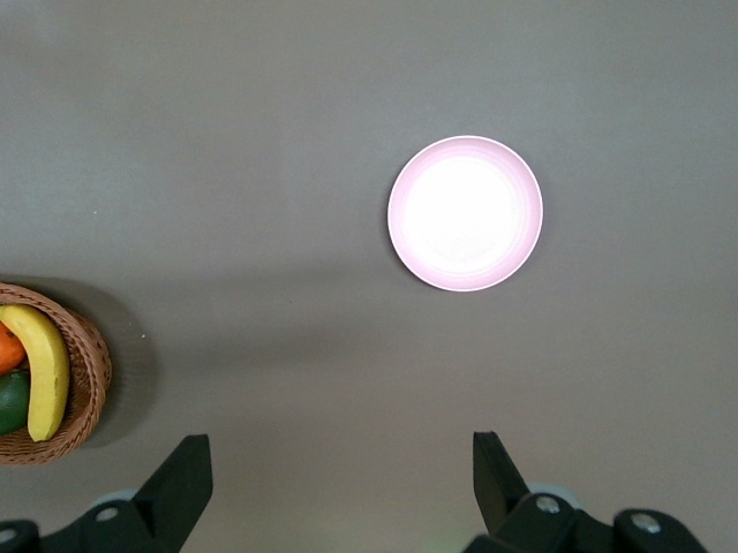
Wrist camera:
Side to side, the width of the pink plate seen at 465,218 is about 19 cm.
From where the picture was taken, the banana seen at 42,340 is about 57 cm away.
